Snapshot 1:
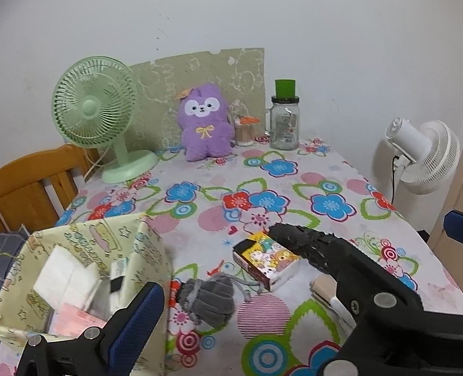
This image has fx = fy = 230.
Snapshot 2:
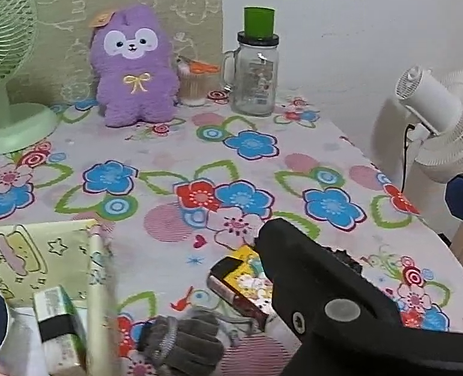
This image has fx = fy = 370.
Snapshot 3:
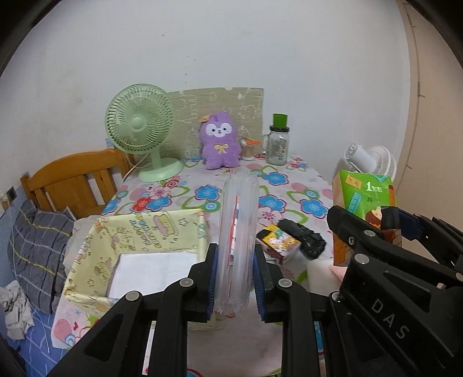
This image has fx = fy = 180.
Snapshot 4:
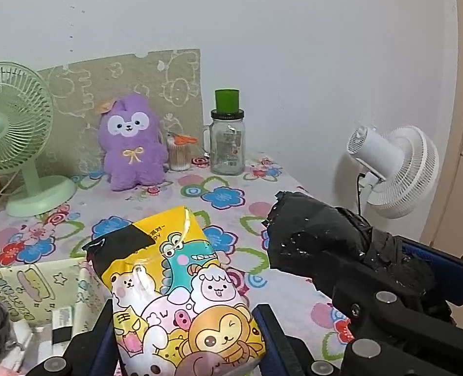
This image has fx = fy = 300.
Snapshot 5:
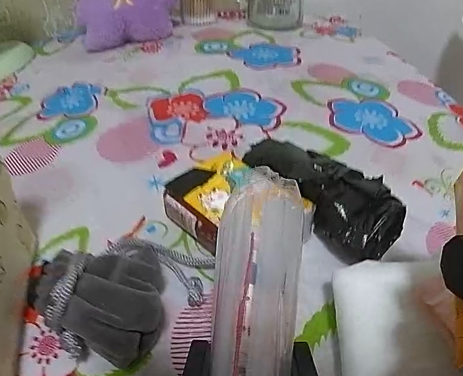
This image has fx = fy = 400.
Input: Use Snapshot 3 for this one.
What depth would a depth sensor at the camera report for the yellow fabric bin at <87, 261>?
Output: About 7.5in.
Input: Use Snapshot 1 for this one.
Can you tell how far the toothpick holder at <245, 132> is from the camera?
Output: About 25.0in.
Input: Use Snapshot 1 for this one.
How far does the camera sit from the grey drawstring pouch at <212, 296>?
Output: Approximately 8.5in.
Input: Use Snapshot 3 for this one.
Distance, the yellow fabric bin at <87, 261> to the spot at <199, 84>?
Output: Looks like 25.8in.
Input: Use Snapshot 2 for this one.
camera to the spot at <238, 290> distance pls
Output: It's about 12.0in away.
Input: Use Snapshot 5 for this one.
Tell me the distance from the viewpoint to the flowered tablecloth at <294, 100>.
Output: I'd estimate 14.0in.
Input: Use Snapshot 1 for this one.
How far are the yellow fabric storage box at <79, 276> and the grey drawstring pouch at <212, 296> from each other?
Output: Roughly 6.3in in a straight line.
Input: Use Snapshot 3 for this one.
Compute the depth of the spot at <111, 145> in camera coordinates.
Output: Roughly 24.0in.
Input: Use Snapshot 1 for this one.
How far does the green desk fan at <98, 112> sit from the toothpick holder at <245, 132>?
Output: The distance is about 15.1in.
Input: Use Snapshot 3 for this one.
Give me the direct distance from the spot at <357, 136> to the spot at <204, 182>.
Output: It's about 33.6in.
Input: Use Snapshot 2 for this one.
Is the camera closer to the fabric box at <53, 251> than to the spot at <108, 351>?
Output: no
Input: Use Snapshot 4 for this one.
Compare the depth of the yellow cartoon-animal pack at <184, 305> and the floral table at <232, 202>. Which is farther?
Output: It would be the floral table.
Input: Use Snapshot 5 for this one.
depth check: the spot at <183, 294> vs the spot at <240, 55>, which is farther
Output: That would be the spot at <240, 55>.
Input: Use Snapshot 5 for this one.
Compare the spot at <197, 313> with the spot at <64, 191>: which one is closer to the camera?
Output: Going with the spot at <197, 313>.
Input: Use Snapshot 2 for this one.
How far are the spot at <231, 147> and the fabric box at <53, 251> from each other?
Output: 13.7in or so.
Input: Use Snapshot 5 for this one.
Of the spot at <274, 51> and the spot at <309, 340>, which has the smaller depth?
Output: Pretty sure it's the spot at <309, 340>.
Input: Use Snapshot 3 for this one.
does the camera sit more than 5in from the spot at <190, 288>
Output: no
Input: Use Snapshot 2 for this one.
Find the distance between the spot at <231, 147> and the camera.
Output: 21.7in.
